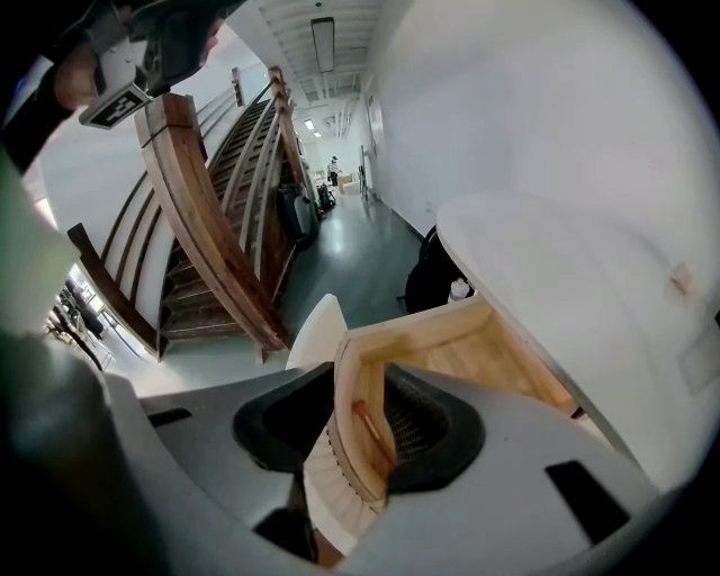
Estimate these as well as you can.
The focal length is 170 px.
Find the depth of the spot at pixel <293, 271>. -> 5.5 feet
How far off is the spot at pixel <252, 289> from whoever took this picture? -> 2.5 feet
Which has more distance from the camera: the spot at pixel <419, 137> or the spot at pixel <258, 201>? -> The spot at pixel <258, 201>
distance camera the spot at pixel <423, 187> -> 4.4 feet
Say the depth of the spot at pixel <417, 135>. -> 3.7 feet
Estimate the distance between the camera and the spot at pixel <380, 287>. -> 4.4 feet
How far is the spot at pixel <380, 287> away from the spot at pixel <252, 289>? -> 3.0 feet
